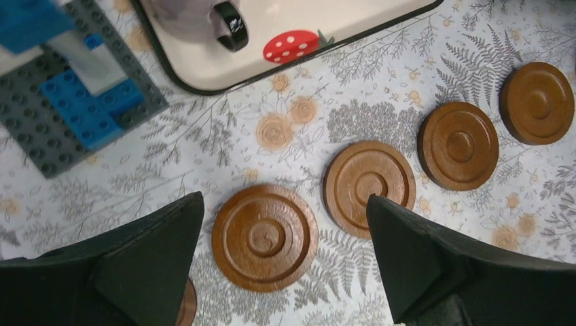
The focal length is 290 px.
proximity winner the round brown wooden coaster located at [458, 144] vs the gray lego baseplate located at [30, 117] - the gray lego baseplate
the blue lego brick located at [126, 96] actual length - 0.033 meters
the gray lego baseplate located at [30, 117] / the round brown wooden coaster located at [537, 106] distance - 0.576 meters
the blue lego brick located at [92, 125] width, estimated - 0.030 meters
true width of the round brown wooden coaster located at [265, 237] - 0.108 meters
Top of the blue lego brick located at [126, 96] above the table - 0.033 meters
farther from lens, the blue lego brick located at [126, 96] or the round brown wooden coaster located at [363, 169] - the round brown wooden coaster
